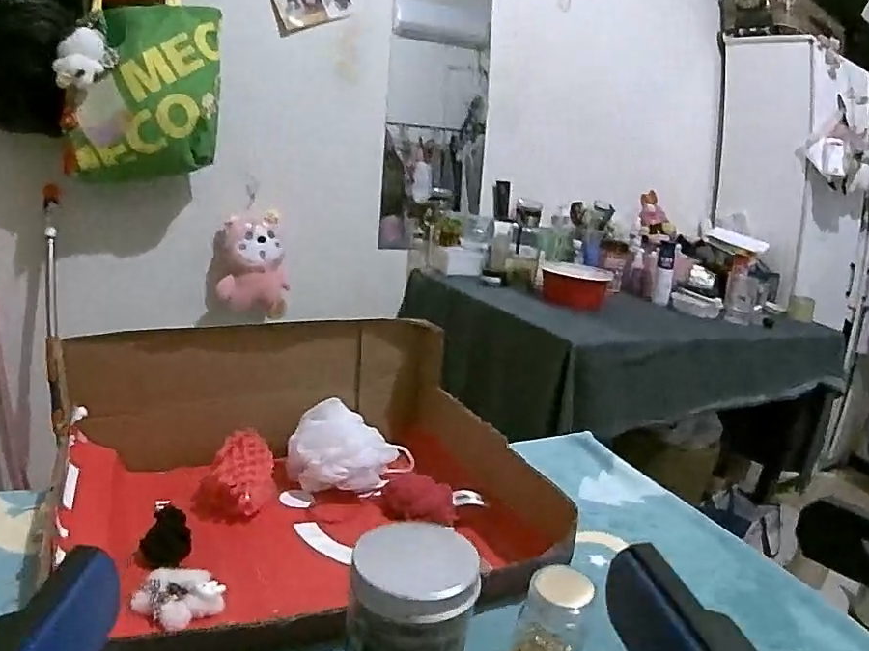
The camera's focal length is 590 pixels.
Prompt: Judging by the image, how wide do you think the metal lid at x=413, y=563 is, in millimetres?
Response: 54 mm

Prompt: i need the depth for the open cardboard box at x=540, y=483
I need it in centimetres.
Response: 42.7 cm

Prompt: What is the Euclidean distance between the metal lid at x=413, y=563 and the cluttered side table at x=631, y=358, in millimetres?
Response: 905 mm

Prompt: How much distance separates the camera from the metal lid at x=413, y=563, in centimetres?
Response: 24.3 cm

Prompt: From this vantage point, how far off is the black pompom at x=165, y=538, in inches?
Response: 15.7 in

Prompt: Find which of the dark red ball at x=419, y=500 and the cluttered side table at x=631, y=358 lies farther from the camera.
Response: the cluttered side table

